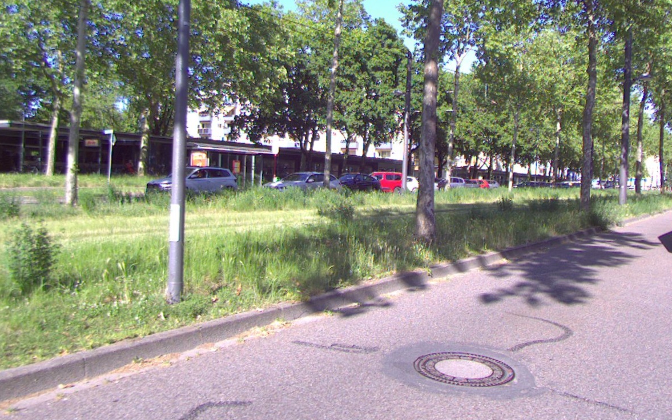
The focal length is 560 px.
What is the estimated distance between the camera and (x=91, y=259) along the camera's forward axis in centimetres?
710

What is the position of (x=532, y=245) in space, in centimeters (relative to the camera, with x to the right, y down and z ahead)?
(419, 73, 1181)

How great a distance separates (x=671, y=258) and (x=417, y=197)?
5.17 meters

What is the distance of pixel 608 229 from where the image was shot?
53.6 feet

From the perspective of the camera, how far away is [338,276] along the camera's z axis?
23.1 ft

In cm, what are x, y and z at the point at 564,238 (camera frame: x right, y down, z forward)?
(556, 66, 1350)

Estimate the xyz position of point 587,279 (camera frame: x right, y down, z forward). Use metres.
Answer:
(3.67, 0.98, 8.09)

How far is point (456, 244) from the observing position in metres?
9.86

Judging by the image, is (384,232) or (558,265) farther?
(384,232)

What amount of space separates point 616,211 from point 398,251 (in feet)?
44.8

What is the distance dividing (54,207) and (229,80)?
26.0 meters

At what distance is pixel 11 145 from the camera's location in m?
62.3

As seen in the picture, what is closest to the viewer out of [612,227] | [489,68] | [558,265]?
[558,265]

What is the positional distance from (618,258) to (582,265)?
1600mm

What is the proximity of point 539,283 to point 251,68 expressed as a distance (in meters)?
32.2

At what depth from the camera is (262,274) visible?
262 inches

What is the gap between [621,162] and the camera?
2539cm

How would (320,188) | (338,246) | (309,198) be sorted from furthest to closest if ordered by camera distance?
1. (320,188)
2. (309,198)
3. (338,246)

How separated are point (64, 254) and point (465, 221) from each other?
9599 mm

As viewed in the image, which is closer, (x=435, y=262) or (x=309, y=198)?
(x=435, y=262)

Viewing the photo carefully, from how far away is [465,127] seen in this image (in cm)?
7255

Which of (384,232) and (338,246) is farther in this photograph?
(384,232)

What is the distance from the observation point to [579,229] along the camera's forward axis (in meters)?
15.3
